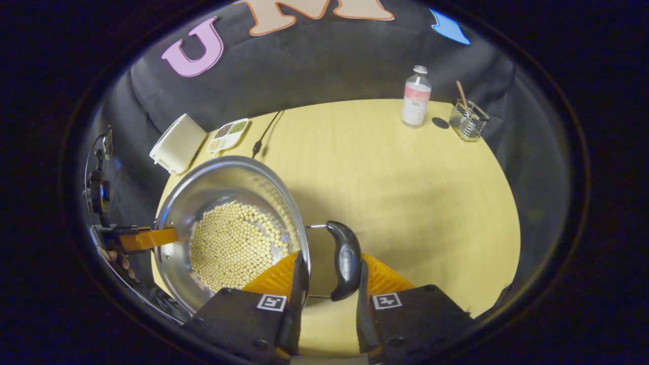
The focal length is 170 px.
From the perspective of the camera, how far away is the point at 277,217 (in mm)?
192

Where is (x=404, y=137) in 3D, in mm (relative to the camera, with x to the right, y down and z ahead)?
(185, -129, 330)

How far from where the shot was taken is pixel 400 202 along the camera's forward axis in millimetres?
256

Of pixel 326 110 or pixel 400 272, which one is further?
pixel 326 110

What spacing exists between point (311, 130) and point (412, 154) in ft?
0.82

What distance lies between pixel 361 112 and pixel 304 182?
0.28m

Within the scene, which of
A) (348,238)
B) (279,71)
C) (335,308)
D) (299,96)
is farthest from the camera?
(299,96)

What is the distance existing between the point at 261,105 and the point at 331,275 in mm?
551

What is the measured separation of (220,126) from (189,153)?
0.596 feet

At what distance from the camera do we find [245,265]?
0.568 feet

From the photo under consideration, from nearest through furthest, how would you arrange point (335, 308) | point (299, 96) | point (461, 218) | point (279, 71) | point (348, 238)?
point (348, 238) < point (335, 308) < point (461, 218) < point (279, 71) < point (299, 96)

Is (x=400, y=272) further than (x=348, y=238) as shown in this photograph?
Yes

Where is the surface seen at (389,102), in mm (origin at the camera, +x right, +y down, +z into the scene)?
(201, -295, 412)

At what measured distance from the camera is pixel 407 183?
0.27 meters

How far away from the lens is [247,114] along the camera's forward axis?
469mm

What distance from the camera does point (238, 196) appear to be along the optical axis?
21.6 centimetres

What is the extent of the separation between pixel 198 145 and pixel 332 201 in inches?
19.20

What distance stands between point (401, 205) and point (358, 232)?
0.09 metres

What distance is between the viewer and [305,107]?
45.5cm

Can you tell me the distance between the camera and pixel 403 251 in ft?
0.70

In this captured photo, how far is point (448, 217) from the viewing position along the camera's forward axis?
0.22 metres

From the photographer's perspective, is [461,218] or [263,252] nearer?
[263,252]

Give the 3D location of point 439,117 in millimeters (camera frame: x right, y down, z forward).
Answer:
(343, -236, 356)
